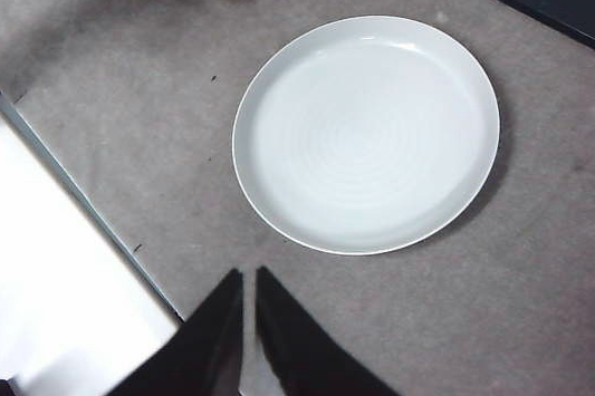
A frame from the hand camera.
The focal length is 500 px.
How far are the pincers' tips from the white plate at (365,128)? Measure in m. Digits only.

0.267

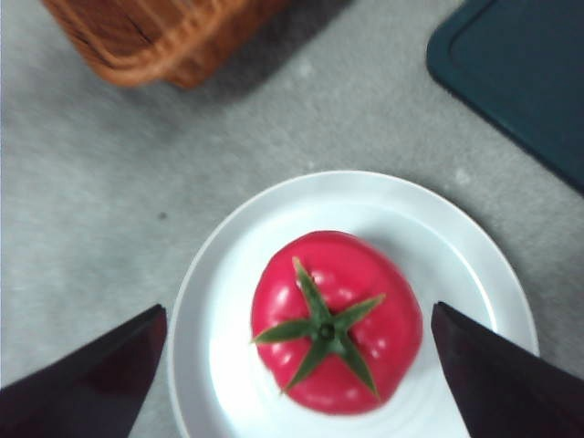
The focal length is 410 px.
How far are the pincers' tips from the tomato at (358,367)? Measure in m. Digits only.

0.050

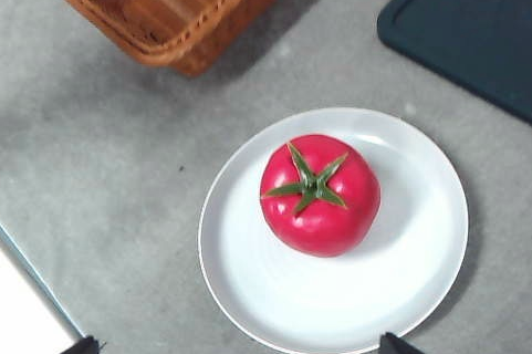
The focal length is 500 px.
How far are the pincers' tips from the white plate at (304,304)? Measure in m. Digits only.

0.227

